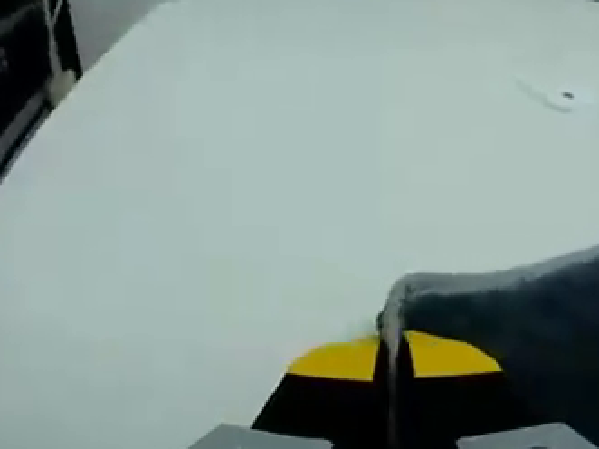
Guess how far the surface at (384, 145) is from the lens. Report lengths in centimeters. Its depth is about 22.8 centimeters.
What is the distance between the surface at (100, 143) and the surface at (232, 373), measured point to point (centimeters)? 20.9 centimeters or so.
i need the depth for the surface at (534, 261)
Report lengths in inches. Estimated at 5.9 inches.
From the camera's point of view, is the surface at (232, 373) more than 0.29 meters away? No
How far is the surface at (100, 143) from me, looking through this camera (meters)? Maybe 0.259 meters.
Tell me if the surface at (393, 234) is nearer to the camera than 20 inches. Yes
